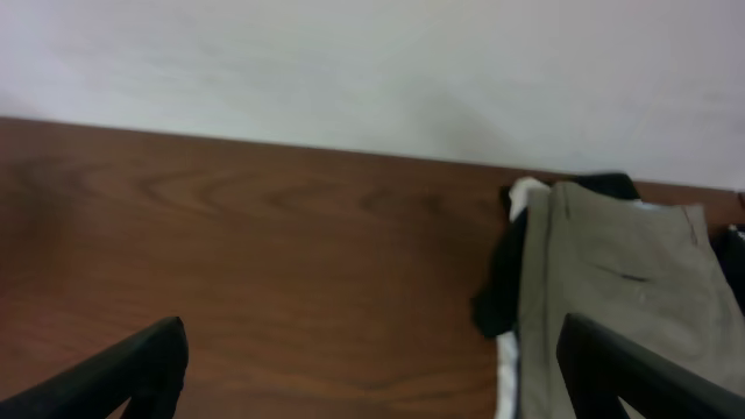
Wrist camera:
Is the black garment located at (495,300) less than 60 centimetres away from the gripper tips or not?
yes

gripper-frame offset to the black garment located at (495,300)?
14.8 centimetres to the right; 21.6 centimetres down; 29.2 centimetres forward

